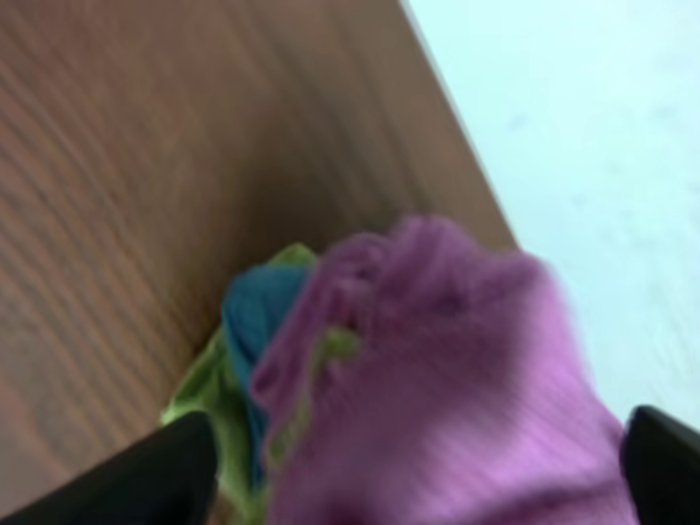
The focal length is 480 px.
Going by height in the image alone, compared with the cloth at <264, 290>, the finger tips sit lower.
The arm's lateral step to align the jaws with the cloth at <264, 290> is 3 in left.
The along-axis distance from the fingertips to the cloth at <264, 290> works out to 5 in.
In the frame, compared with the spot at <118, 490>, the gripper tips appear higher.
